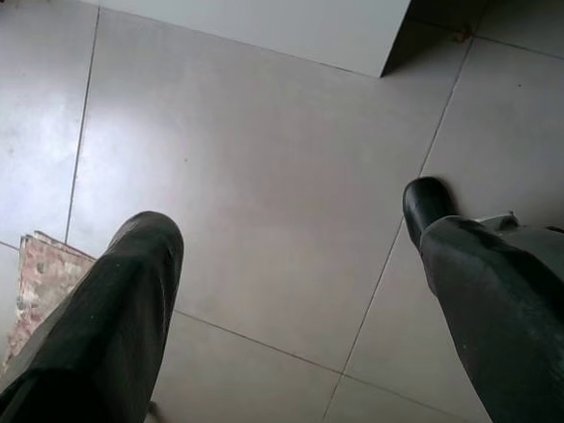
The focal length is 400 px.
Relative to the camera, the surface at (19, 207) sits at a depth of 76.6 cm.
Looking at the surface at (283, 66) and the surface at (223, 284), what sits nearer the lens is the surface at (283, 66).
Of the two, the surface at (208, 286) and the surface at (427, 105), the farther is the surface at (208, 286).
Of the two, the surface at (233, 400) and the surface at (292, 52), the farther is the surface at (233, 400).
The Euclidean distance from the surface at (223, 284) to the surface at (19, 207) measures 43.5 cm.
